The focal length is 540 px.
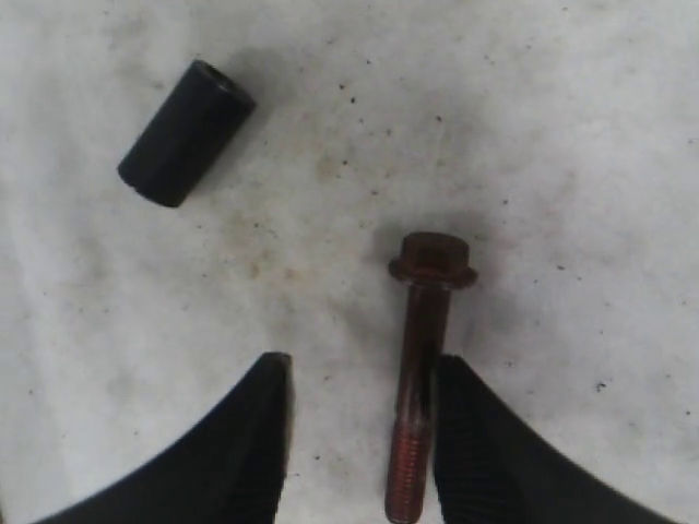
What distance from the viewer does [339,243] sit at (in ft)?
0.467

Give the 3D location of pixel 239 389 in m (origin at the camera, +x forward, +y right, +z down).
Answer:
(0.096, -0.020, 0.027)

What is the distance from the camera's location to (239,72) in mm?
143

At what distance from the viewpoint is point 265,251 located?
0.147 m

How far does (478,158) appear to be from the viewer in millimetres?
132

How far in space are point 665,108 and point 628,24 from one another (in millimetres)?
21

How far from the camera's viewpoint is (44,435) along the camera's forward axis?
17.0 centimetres

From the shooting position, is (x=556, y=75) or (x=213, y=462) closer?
(x=213, y=462)

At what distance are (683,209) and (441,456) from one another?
0.078 meters

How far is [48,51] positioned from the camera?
155mm

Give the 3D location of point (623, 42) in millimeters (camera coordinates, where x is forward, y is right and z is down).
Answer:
(123, 61, -44)

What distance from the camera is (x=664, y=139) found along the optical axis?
0.403ft

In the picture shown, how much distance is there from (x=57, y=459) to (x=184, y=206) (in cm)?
9.2

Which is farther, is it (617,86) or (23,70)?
(23,70)

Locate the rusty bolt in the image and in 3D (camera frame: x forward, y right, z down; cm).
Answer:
(425, 359), at (12.8, 1.8, 2.9)

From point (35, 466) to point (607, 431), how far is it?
0.555ft

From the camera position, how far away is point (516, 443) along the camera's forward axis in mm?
79

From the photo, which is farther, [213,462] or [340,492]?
[340,492]

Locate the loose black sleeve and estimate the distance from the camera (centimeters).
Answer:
[185,133], 13.0 centimeters
